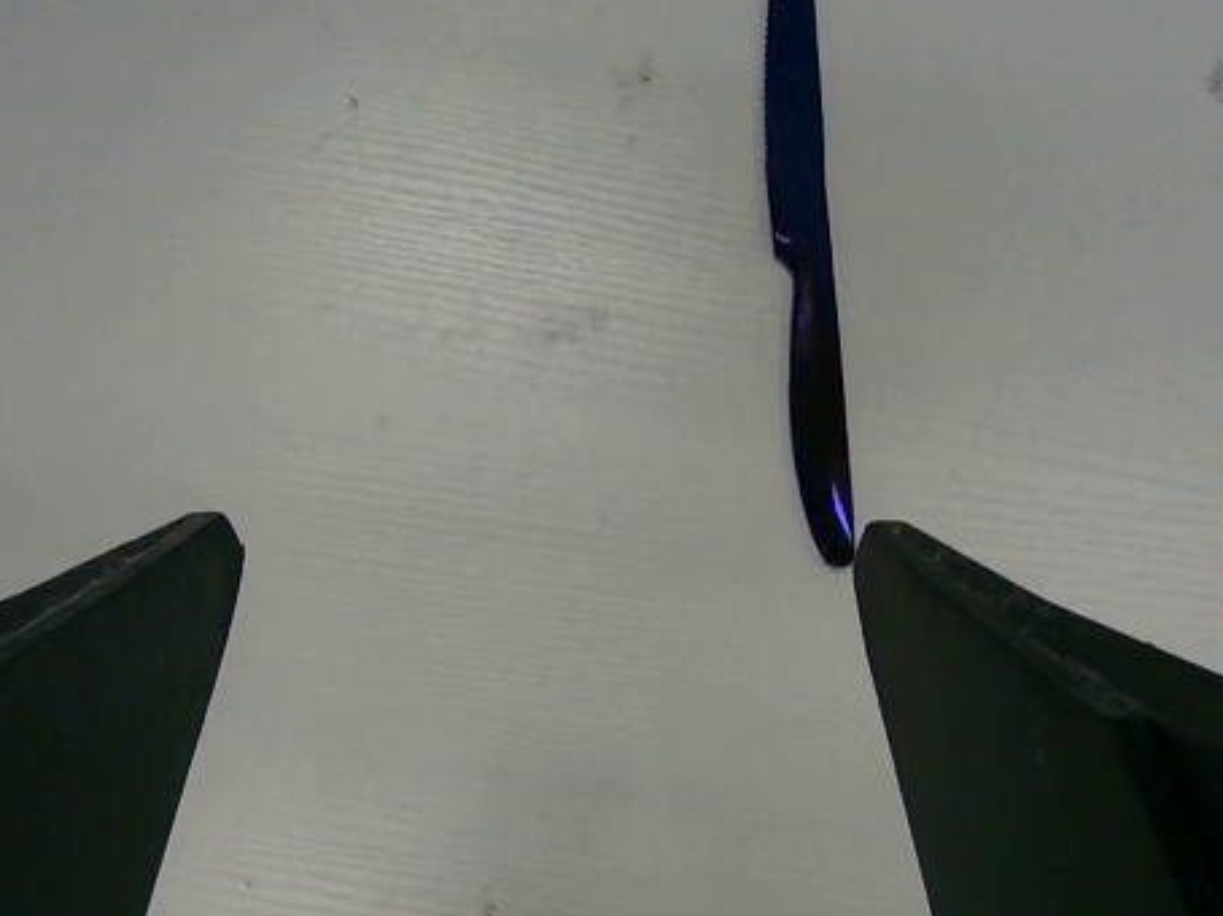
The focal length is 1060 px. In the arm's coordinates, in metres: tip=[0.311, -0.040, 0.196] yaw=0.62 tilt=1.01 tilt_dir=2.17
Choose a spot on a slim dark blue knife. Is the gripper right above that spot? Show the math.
Slim dark blue knife: pixel (790, 52)
Spot straight below the gripper: (551, 547)
Gap right in the image ~ 0.076 m
Gap up in the image ~ 0.160 m
Image right, in the arm's axes = (cos(yaw), sin(yaw)) = (cos(0.62), sin(0.62)) = (0.814, 0.581)
Image up, in the arm's axes = (-sin(yaw), cos(yaw)) = (-0.581, 0.814)
Move = gap right * image right + gap up * image up = 0.076 * (0.814, 0.581) + 0.160 * (-0.581, 0.814) = (-0.031, 0.174) m
Goal = tip + move = (0.311, -0.040) + (-0.031, 0.174) = (0.280, 0.134) m
Length of the move = sqrt((-0.031)**2 + 0.174**2) = 0.177 m
Lined up (within 0.02 m)? 0.177 >= 0.02, so no
